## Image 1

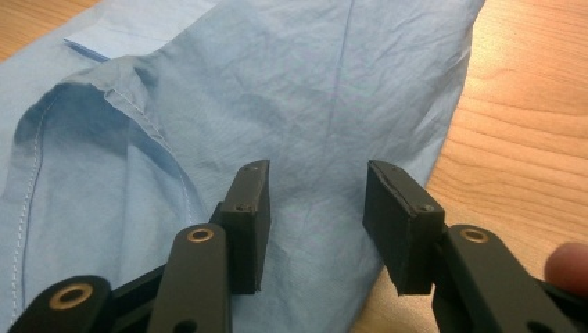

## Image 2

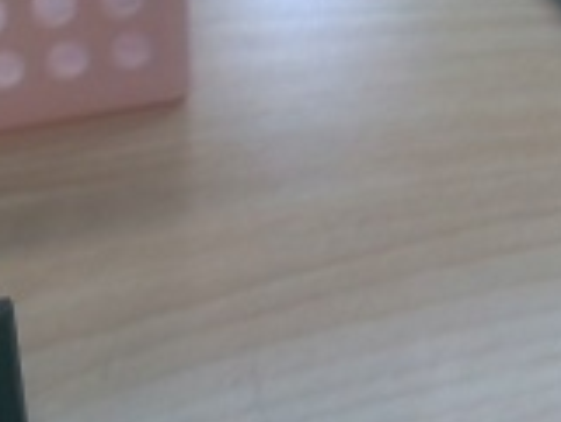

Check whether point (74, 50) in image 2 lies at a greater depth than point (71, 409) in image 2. Yes
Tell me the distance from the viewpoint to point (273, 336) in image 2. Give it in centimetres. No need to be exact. 16 cm
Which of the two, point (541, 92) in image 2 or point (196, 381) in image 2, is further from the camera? Point (541, 92) in image 2
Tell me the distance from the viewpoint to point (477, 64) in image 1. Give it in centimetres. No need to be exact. 16 cm
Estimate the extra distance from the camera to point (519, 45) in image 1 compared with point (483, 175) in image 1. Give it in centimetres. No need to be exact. 4 cm
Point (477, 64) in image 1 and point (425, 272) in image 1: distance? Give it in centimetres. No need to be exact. 14 cm
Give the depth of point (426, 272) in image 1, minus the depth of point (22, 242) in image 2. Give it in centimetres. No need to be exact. -11 cm
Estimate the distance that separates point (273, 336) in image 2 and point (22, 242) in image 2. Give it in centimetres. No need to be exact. 6 cm
